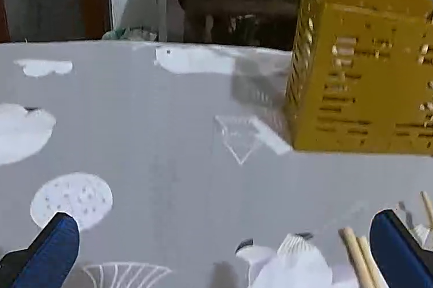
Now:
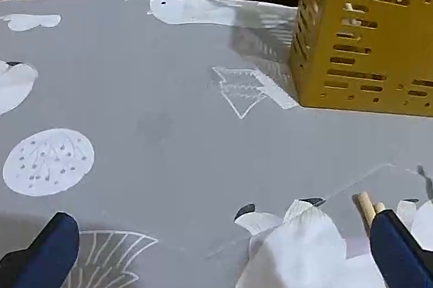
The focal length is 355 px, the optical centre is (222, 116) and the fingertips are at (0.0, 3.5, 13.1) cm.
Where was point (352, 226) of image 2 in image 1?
[337, 256]
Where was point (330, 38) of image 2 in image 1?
[319, 89]
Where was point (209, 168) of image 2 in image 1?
[213, 208]
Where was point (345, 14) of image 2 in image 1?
[333, 68]
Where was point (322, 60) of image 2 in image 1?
[312, 109]
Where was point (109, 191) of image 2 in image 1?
[127, 230]
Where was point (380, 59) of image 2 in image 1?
[365, 106]
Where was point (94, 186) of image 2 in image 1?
[114, 225]
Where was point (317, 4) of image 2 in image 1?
[307, 60]
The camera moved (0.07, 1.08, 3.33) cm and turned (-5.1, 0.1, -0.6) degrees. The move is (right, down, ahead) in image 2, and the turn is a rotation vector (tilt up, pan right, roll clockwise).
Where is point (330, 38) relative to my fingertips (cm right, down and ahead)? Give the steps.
Match in image 1: (319, 89)
Lens distortion: too large to triangulate
Depth by eye ≈ 23.3 cm
Right of the camera ≈ 7.4 cm
Down from the camera ≈ -5.4 cm
From the fingertips = (right, down, depth) - fingertips = (7.4, -5.4, 23.3) - (0.0, 3.5, 13.1) = (7.4, -8.9, 10.2) cm
Would closing now pinch that exact spot? no
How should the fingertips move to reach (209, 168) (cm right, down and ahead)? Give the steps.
Match in image 1: (213, 208)
Lens distortion: small
Corrected for the turn = (213, 208) rotated by (5.1, -0.1, 0.6) degrees = (212, 175)
Parallax in y = 175 - 168 = 7 px, too small to triangulate
Depth by eye ≈ 21.1 cm
Right of the camera = (x - centre x) × depth / focal length = (209 - 222) × 21.1 / 355 = -0.8 cm
Down from the camera = (y - centre y) × depth / focal length = (168 - 116) × 21.1 / 355 = 3.1 cm
From the fingertips = (right, down, depth) - fingertips = (-0.8, 3.1, 21.1) - (0.0, 3.5, 13.1) = (-0.8, -0.4, 8.0) cm
Would closing now pinch that exact spot? no
